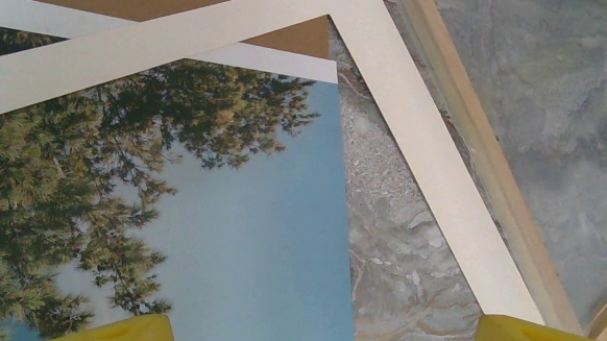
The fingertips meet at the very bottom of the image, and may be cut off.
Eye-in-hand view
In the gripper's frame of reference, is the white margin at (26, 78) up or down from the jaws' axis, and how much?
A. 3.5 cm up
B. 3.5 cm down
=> A.
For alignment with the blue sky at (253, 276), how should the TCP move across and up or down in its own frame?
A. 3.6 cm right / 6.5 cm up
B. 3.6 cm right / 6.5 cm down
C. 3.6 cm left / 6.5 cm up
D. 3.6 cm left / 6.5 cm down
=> D.
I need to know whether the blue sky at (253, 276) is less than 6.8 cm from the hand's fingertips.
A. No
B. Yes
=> A.
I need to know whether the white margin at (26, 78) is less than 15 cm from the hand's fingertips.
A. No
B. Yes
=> A.
